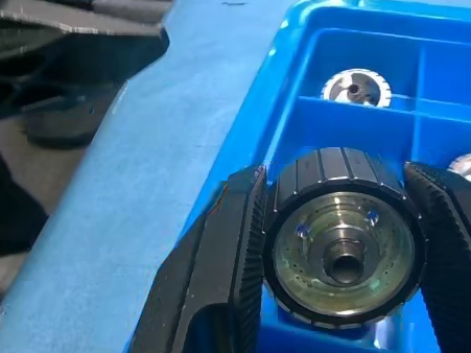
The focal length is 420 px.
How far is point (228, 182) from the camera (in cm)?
8.8
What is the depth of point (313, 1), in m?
0.21
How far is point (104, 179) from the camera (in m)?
0.22
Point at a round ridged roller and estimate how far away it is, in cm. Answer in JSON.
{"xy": [347, 244], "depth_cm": 8.1}
